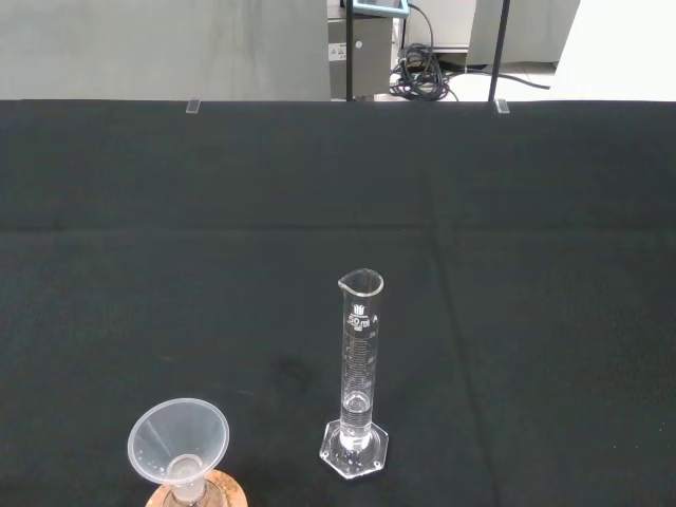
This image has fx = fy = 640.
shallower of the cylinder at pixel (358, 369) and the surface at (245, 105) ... The cylinder at pixel (358, 369)
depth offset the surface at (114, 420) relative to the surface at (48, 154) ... -33.0 centimeters
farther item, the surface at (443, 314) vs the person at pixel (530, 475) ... No person visible
